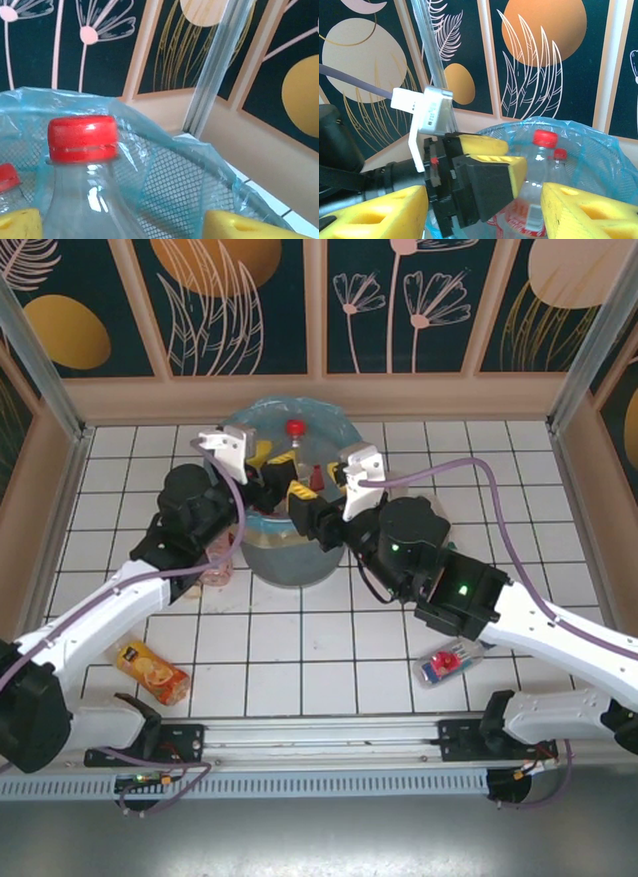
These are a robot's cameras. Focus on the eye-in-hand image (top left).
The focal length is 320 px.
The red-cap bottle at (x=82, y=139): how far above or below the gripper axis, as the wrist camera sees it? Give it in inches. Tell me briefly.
Estimate: 0.3 inches up.
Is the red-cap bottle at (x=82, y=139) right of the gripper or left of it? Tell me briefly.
Left, I think.
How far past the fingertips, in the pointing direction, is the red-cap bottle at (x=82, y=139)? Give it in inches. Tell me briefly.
I'd say 1.4 inches.
